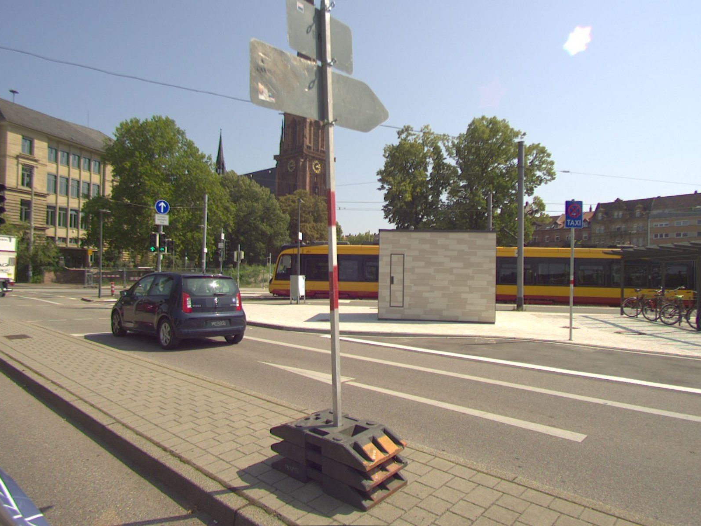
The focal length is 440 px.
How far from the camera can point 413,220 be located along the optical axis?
52.7 meters

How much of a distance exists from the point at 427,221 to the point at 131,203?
36.2 m

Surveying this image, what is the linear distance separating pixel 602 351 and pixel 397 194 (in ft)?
145

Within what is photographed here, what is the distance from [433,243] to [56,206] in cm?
6530

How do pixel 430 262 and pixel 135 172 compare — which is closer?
pixel 430 262

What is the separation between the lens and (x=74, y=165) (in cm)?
6418

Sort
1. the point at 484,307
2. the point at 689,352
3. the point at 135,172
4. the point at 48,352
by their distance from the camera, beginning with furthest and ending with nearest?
the point at 135,172 → the point at 484,307 → the point at 689,352 → the point at 48,352

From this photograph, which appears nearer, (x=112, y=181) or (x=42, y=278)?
(x=42, y=278)

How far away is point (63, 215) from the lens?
6256cm

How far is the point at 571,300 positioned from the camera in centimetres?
2432

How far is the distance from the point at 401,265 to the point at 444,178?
1859 inches

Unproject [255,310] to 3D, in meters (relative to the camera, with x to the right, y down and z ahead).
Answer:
(-1.81, 0.88, 8.26)

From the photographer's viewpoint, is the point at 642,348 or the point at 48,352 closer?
the point at 48,352

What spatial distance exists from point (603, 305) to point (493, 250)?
14.4 m

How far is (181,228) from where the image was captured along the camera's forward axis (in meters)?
54.1

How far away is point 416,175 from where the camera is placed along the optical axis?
5342cm

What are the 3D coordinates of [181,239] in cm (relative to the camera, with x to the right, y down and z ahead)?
(-2088, -277, 5383)

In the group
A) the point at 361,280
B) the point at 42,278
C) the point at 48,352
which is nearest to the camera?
the point at 48,352

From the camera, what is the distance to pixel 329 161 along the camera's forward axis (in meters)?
2.78

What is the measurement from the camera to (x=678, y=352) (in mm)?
8928

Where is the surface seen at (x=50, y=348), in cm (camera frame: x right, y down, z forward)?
(-533, 148, 769)

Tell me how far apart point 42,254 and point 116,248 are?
12.6 metres

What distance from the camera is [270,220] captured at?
6504 cm
